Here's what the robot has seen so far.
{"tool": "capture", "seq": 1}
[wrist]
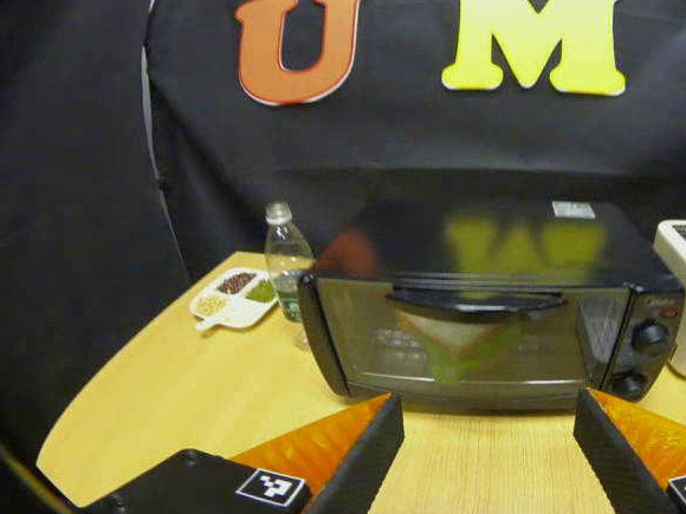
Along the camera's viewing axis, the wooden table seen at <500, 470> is 27.2 cm out.
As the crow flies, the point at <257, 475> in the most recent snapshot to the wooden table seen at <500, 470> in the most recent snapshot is 28.8 cm.
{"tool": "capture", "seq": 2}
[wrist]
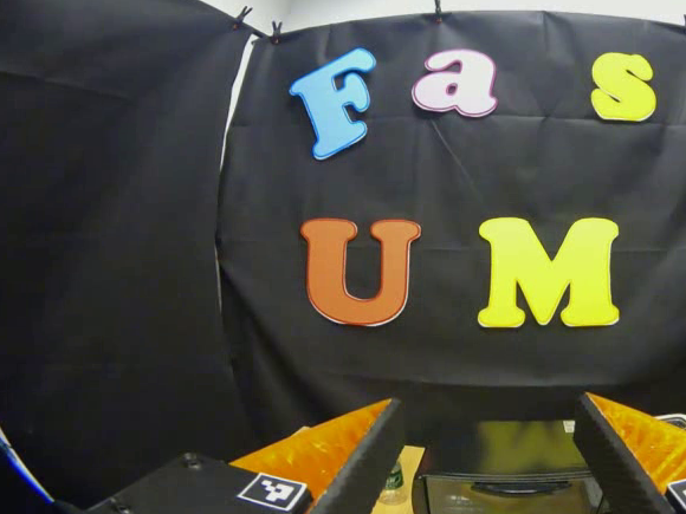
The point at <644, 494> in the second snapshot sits 5.1 cm from the camera.
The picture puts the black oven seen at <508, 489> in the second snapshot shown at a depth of 36.4 cm.
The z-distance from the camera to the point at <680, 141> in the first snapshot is 41.9 cm.
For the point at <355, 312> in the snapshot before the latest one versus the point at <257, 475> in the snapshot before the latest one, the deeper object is the point at <355, 312> in the snapshot before the latest one.
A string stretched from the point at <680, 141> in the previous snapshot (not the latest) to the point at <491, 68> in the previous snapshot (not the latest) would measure 37.1 cm.
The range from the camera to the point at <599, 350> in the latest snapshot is 65.4 cm.
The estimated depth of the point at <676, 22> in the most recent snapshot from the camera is 57.7 cm.
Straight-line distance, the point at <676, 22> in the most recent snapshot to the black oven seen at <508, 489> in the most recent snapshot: 139.6 cm.
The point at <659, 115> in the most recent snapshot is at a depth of 61.9 cm.
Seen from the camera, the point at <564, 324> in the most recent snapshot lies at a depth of 69.9 cm.
